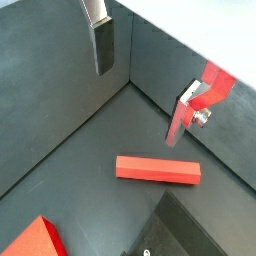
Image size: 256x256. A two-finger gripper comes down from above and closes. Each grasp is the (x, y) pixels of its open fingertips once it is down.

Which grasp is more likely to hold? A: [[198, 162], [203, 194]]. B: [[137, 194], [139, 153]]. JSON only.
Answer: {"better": "B", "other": "slips"}

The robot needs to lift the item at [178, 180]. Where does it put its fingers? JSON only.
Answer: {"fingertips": [[146, 191], [148, 156]]}

